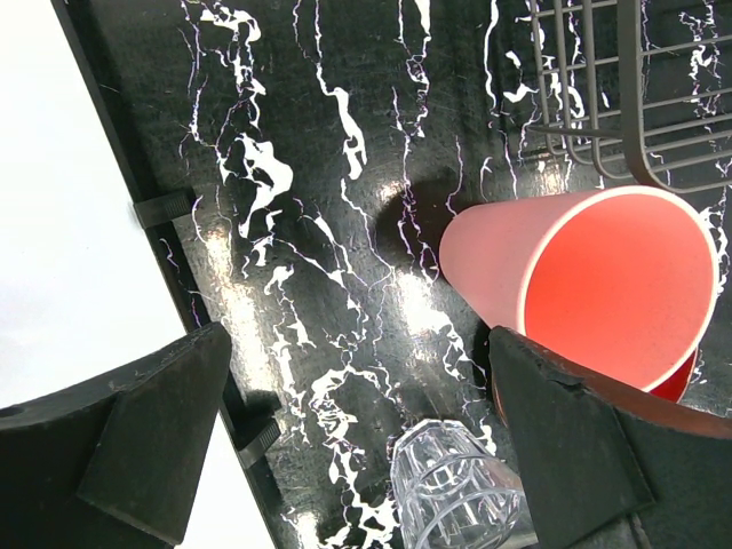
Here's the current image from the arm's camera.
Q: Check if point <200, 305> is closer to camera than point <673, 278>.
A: no
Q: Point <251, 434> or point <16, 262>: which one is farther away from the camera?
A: point <251, 434>
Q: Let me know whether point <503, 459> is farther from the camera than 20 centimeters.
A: yes
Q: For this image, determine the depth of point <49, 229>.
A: 19.3 centimeters
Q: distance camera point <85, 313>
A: 20.2 centimeters
